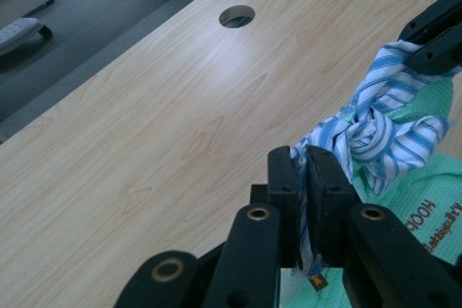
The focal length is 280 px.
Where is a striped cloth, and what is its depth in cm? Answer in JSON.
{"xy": [381, 146], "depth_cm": 11.8}
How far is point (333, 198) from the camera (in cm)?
7.5
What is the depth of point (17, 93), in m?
1.190
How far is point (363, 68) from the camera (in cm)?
29.9
